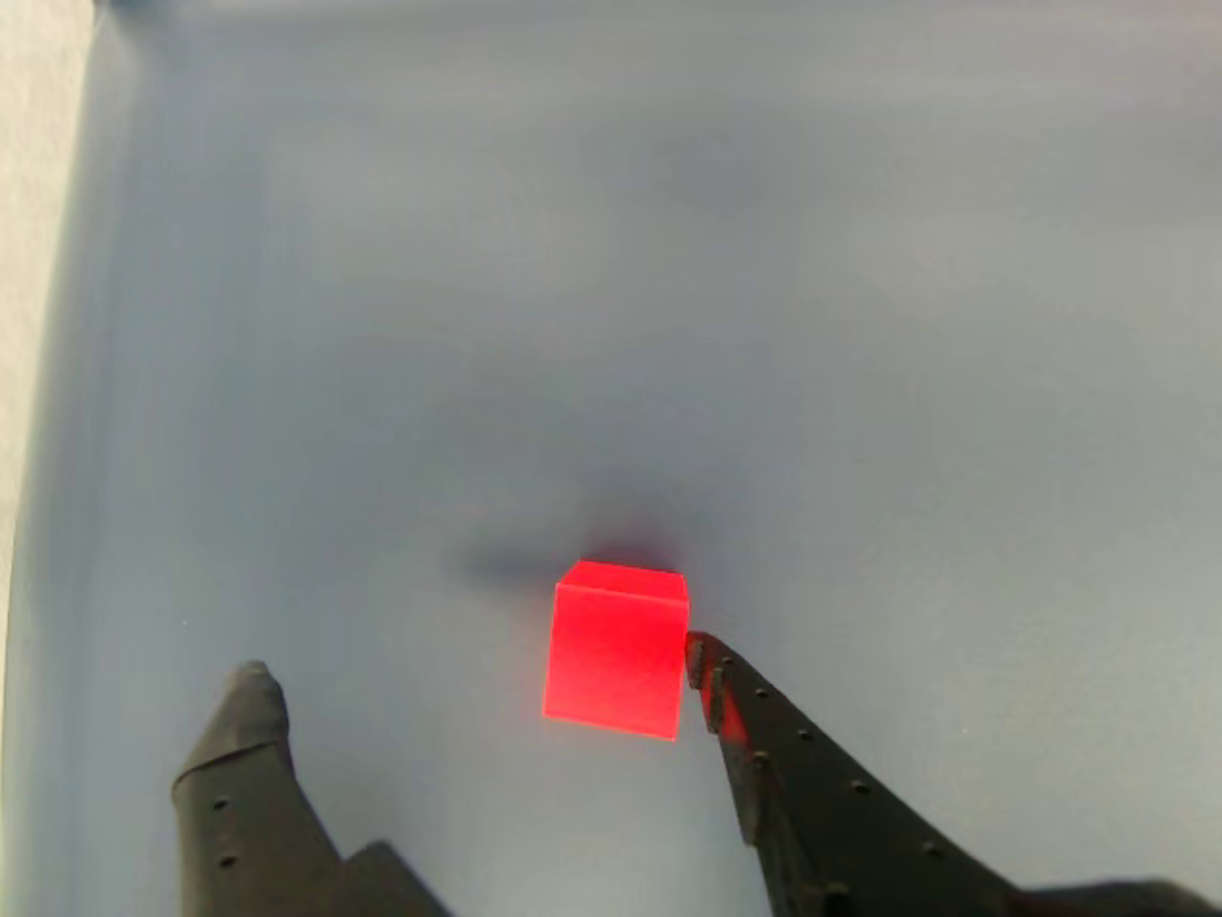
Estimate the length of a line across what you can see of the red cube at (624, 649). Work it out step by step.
Actual size ~ 3.2 cm
Edges: (549, 641), (683, 656)
Size in pixels = sqrt((683 - 549)**2 + (656 - 641)**2) = 135 px
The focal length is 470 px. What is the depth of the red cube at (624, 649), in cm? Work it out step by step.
Depth = focal length * actual size / size in pixels = 470 * 3.2 / 135 = 11.1 cm
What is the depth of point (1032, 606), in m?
0.141
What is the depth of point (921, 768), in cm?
14.4
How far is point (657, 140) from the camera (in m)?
0.147
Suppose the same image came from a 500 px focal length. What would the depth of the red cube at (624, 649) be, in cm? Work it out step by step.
Depth = focal length * actual size / size in pixels = 500 * 3.2 / 135 = 11.9 cm
